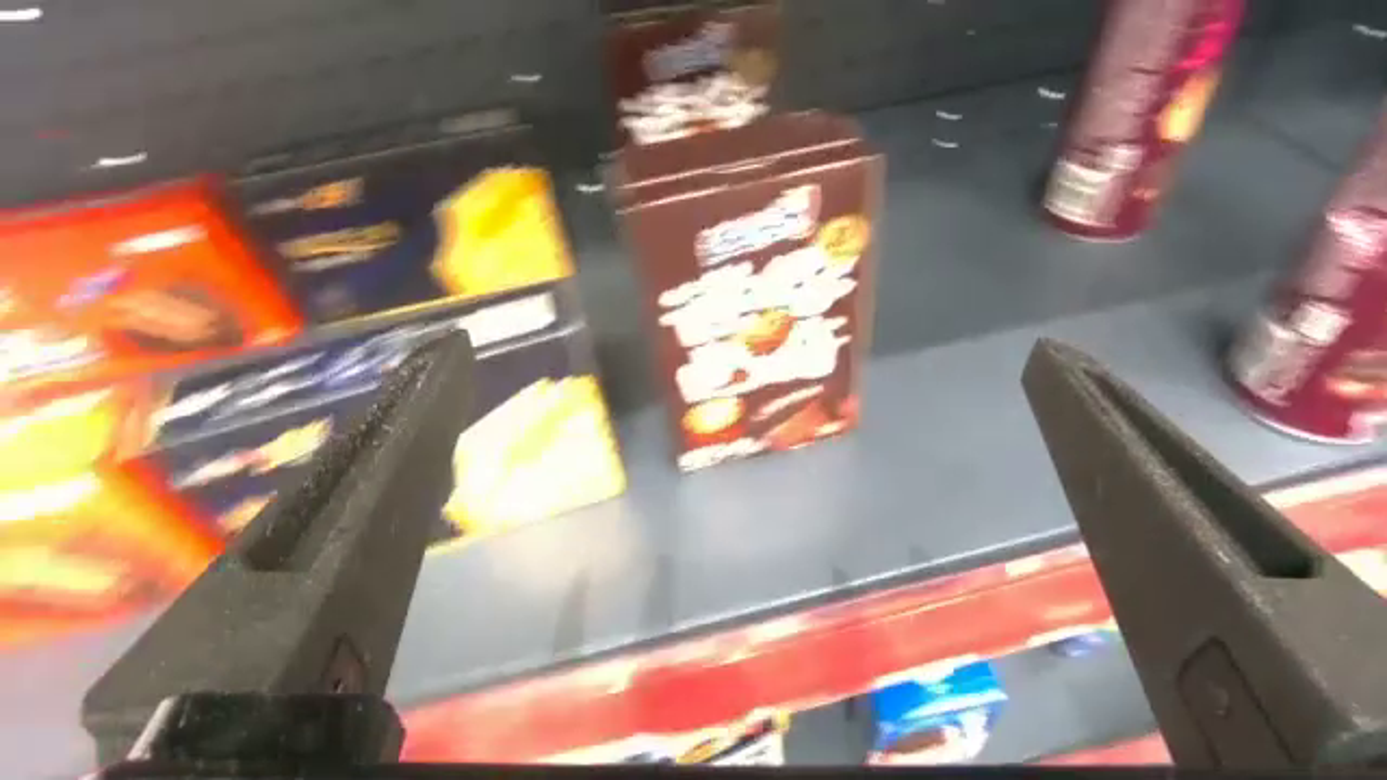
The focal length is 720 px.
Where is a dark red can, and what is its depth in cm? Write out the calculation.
Pixel: (1167, 35)
Endpoints: (1084, 92), (1194, 130)
Span in pixels = sqrt((1194 - 1084)^2 + (130 - 92)^2) = 116 px
Physical span: about 6.2 cm
Depth = focal length * physical span / span in pixels = 720 * 6.2 / 116 = 38.5 cm
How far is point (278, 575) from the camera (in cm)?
7.4
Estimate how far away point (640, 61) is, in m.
0.375
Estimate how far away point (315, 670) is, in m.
0.070
